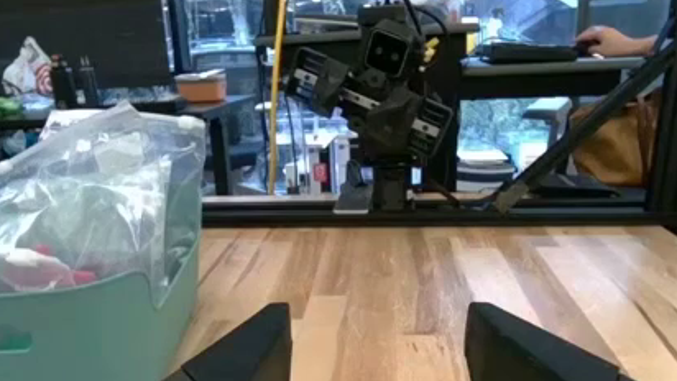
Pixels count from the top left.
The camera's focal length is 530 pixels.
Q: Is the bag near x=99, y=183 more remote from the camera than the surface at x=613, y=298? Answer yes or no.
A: no
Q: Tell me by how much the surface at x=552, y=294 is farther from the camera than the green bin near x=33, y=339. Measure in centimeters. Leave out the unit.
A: 24.1
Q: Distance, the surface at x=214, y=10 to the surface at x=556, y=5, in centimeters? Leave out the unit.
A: 212.6
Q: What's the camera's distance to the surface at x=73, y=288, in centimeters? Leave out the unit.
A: 29.7
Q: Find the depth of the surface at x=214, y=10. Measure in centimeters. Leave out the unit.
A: 356.3
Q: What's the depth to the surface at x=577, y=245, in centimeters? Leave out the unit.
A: 67.1
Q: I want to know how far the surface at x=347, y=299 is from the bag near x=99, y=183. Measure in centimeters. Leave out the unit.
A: 26.3
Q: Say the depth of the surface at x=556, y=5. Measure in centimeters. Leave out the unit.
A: 331.7
